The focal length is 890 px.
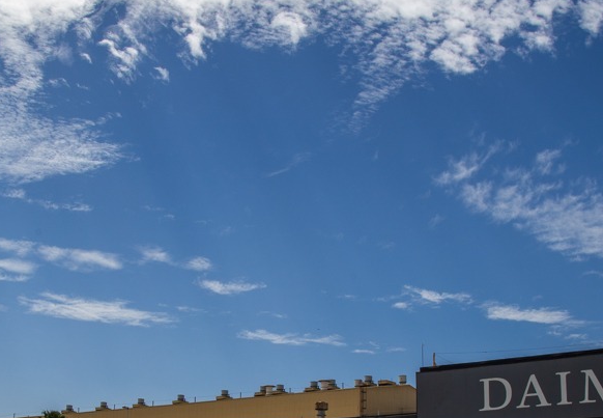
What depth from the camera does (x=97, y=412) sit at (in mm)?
74278

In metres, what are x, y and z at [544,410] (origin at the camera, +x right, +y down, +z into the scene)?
(9.46, 7.86, 34.66)

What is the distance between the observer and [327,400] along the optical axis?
6068 centimetres

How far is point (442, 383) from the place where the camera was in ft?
125

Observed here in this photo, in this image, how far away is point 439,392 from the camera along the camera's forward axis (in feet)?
124

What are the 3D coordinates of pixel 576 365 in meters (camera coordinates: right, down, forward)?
(10.59, 6.05, 34.37)

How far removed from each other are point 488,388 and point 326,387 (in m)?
27.6

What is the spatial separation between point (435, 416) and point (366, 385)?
22.9 meters

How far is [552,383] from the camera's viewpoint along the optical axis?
114 feet

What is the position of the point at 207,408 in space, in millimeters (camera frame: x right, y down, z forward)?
(-7203, 15293, 67385)

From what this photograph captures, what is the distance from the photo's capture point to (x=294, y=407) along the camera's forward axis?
62.5 m

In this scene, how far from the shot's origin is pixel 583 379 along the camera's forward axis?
1338 inches

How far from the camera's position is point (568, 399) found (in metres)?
34.1

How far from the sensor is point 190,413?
223ft
